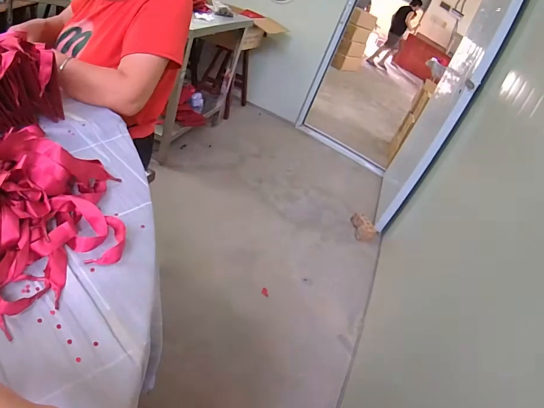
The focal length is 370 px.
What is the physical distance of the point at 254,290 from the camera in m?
1.501

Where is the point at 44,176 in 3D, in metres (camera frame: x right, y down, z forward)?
(-0.273, -0.042, 0.380)

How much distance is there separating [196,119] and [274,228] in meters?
0.804

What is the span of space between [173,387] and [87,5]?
1203 mm

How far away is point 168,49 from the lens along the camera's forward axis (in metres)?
0.667

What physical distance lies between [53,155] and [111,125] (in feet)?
0.692

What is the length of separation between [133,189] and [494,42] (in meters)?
1.853

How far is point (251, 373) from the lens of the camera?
1176 millimetres

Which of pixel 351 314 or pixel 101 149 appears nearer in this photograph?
pixel 101 149

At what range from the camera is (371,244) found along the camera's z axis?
2.057 meters

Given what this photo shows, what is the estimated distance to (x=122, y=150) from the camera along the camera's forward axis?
1.825ft

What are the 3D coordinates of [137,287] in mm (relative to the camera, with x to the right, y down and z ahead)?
(-148, 90, 374)

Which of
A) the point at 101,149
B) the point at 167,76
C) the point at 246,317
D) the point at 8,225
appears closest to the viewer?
the point at 8,225

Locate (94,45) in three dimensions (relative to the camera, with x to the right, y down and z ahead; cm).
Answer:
(-37.7, -37.0, 69.1)

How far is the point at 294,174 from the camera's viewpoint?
2.382 m

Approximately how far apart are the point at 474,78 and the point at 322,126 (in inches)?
66.66

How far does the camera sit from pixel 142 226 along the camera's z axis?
1.462 feet

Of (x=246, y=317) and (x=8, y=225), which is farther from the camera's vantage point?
(x=246, y=317)

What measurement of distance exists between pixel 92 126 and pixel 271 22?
6.665 ft

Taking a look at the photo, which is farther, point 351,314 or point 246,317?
point 351,314

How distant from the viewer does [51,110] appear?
1.758 feet

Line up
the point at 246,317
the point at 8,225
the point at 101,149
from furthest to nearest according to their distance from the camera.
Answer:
the point at 246,317 > the point at 101,149 > the point at 8,225

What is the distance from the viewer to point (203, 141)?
2.339 m
